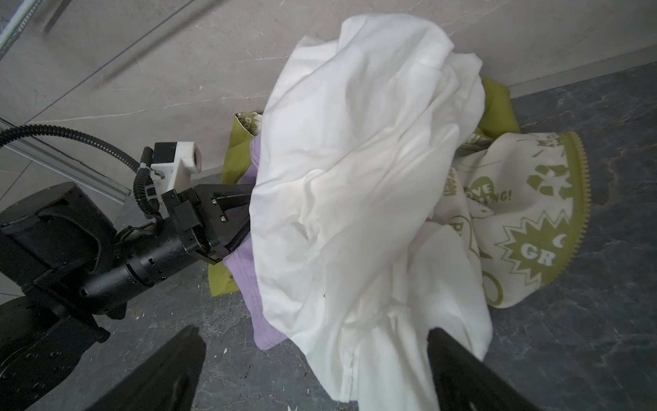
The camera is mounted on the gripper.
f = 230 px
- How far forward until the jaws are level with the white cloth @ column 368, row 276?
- about 65 millimetres
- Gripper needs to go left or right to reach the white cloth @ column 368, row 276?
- right
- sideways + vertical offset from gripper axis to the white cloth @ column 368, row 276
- right 40 millimetres; down 30 millimetres
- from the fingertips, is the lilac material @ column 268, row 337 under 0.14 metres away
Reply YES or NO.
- NO
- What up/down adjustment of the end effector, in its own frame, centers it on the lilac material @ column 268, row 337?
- down 144 millimetres
